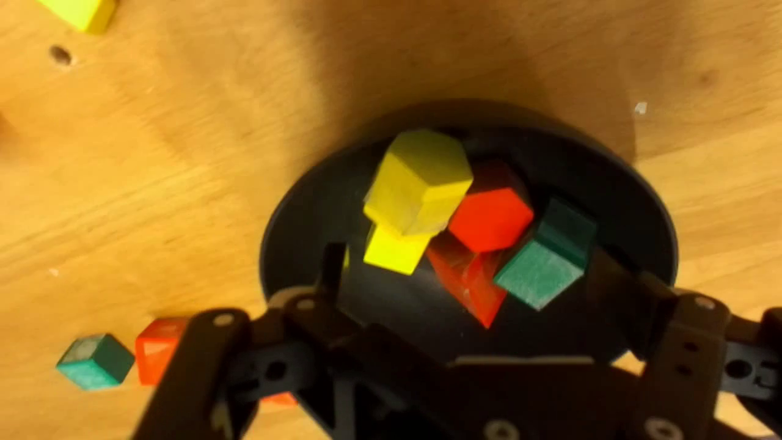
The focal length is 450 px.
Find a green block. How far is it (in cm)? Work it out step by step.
Location: (96, 361)
Endpoints: (73, 343), (121, 382)
Size in pixels = √((121 − 73)² + (382 − 343)²) = 62 px
True size ≈ 4.6 cm
Depth = focal length × true size ÷ size in pixels = 450 × 4.6 ÷ 62 = 33.4 cm
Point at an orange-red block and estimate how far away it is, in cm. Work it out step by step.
Location: (492, 216)
Endpoints: (477, 252), (512, 172)
Size in pixels = √((512 − 477)² + (252 − 172)²) = 87 px
True size ≈ 4.2 cm
Depth = focal length × true size ÷ size in pixels = 450 × 4.2 ÷ 87 = 21.7 cm
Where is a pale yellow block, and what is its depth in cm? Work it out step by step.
Location: (394, 251)
Endpoints: (367, 244), (422, 255)
Size in pixels = √((422 − 367)² + (255 − 244)²) = 56 px
True size ≈ 3.0 cm
Depth = focal length × true size ÷ size in pixels = 450 × 3.0 ÷ 56 = 24.1 cm
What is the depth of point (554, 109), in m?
0.206
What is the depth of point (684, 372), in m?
0.085
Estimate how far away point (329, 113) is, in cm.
21.4
